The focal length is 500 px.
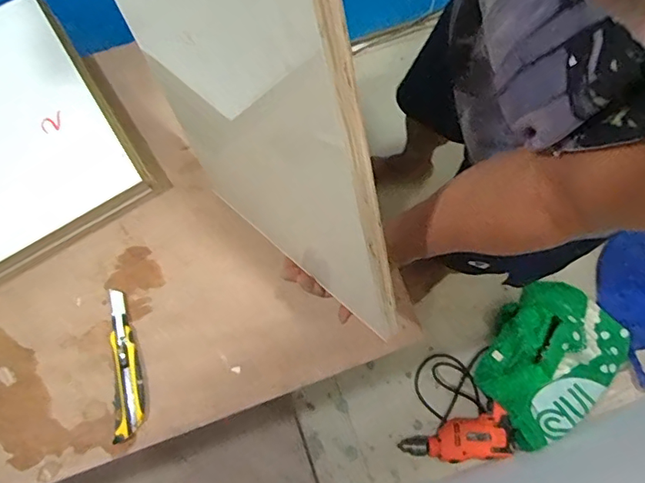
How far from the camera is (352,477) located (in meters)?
1.134

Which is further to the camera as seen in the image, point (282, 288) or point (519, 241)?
point (282, 288)

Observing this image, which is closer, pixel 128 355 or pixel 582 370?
pixel 128 355

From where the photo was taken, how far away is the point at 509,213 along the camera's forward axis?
40.1 centimetres

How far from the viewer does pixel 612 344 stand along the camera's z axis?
1101 mm

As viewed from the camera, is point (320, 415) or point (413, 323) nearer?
point (413, 323)

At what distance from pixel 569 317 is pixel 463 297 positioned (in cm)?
23.3

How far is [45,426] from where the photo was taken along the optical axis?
0.687 metres

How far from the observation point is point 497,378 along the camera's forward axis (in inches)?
45.25

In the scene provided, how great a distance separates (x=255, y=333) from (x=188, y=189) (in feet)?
0.831

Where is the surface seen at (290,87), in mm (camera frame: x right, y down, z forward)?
(-50, -243, 784)

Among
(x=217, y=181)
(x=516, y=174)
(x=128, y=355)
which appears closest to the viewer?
(x=516, y=174)

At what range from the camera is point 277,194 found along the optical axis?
0.791 meters

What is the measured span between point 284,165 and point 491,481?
0.768 m

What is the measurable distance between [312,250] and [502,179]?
411 mm

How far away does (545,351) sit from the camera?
3.724 ft

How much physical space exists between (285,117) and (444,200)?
39.6 centimetres

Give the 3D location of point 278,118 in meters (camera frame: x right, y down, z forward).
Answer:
(-0.070, -0.194, 0.784)

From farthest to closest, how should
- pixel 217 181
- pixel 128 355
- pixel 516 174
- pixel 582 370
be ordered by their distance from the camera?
pixel 582 370, pixel 217 181, pixel 128 355, pixel 516 174

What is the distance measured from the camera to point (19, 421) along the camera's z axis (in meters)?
0.687

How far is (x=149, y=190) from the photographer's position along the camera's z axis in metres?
0.732

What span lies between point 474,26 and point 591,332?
80.3 centimetres

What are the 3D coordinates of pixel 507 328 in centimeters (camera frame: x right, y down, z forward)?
(43.8, 20.5, 118.1)
